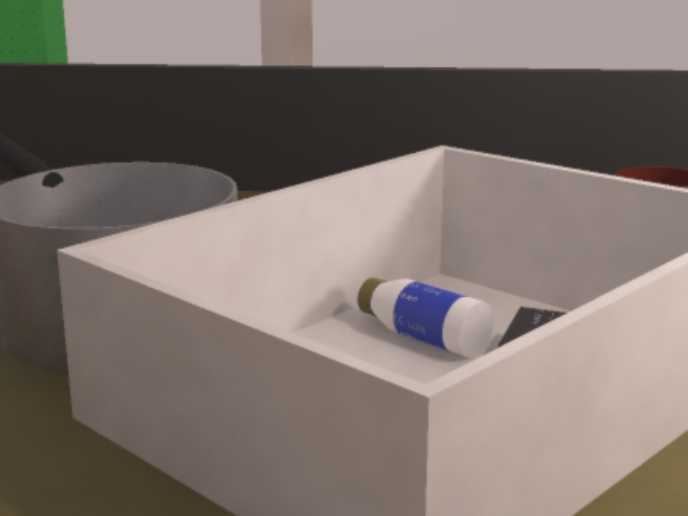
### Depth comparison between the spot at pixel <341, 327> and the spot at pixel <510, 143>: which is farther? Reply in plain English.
Of the spot at pixel <341, 327> and the spot at pixel <510, 143>, the one farther from the camera is the spot at pixel <510, 143>.

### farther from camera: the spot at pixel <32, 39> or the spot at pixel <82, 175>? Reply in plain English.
Of the spot at pixel <32, 39> and the spot at pixel <82, 175>, the one with the larger depth is the spot at pixel <32, 39>.

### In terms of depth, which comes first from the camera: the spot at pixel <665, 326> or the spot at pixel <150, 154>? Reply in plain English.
Of the two, the spot at pixel <665, 326> and the spot at pixel <150, 154>, the one nearest the camera is the spot at pixel <665, 326>.

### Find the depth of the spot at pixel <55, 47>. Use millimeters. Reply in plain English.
The spot at pixel <55, 47> has a depth from the camera of 2214 mm.

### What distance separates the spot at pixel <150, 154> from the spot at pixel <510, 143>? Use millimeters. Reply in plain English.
distance from the spot at pixel <150, 154> to the spot at pixel <510, 143> is roughly 432 mm

